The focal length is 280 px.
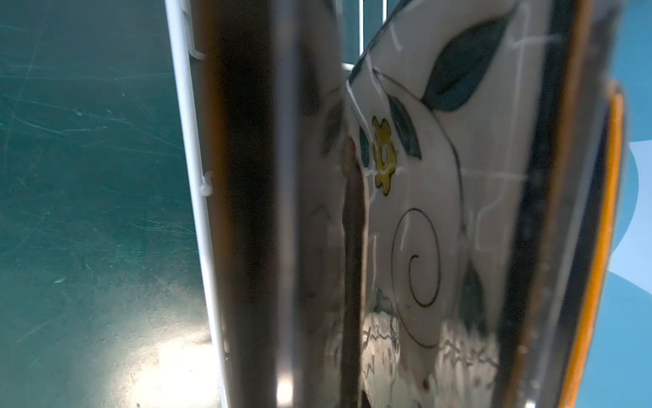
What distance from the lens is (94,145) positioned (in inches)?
7.02

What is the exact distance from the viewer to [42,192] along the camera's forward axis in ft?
0.55

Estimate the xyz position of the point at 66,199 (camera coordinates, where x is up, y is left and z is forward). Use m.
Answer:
(0.002, 0.160, 0.173)

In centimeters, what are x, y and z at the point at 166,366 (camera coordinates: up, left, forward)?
(-12.3, 12.9, 21.2)

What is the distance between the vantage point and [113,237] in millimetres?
187

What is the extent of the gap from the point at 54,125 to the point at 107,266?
0.09 m

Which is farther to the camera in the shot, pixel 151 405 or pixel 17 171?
pixel 151 405

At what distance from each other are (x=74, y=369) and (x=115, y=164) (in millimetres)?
137

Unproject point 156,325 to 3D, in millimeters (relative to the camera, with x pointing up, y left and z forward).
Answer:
(-88, 130, 205)

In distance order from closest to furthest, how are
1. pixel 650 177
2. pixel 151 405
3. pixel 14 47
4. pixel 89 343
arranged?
pixel 14 47 < pixel 89 343 < pixel 151 405 < pixel 650 177

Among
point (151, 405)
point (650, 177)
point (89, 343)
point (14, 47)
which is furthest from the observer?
point (650, 177)

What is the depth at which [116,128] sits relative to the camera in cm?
18.3

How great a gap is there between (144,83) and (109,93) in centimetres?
2.1

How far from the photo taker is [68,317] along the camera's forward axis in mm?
178

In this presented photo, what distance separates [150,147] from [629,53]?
706 mm

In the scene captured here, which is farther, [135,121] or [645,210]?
[645,210]

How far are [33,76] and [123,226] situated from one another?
0.09 meters

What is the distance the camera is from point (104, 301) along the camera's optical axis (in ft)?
0.61

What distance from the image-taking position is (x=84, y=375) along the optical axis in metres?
0.18

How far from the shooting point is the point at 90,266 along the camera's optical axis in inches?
7.17

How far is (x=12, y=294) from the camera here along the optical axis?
16.4 cm

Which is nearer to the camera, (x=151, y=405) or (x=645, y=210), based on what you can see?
(x=151, y=405)

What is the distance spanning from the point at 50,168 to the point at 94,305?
0.09m
